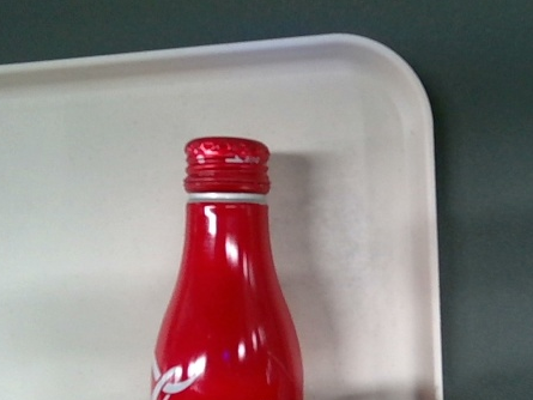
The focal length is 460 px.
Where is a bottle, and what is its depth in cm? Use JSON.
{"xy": [225, 387], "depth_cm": 13.7}
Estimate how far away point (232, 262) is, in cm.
14.4
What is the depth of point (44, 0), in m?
0.187
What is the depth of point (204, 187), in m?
0.145
